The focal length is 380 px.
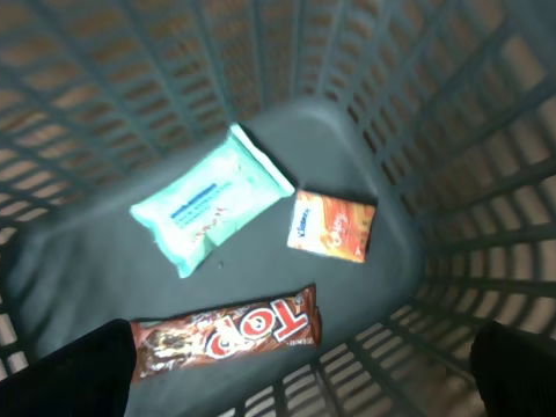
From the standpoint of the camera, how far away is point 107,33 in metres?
0.200

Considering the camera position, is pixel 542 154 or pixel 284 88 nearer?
pixel 542 154

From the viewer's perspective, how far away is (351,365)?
0.293m

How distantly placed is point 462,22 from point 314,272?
237mm

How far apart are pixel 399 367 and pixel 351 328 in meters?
0.090

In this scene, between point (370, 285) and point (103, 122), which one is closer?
point (103, 122)

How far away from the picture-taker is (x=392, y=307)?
0.342 meters

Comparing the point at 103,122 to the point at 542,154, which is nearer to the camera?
the point at 542,154

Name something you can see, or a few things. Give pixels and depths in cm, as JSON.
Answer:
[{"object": "teal wipes packet", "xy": [211, 199], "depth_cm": 34.5}, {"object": "chocolate bar", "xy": [231, 331], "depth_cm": 33.3}, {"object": "small orange sachet", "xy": [331, 226], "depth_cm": 34.8}]

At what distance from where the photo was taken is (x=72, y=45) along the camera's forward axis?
20.0 centimetres

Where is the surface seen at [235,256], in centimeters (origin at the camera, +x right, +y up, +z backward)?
(-3.9, -4.5, -35.9)

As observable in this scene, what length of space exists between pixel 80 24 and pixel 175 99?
0.101 metres

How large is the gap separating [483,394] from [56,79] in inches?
9.57

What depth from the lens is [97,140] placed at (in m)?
0.288

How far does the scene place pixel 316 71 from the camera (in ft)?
1.106

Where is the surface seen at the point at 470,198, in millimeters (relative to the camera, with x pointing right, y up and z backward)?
(134, 7, -253)

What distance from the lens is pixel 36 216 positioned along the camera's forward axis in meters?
0.340

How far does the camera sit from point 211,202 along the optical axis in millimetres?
344
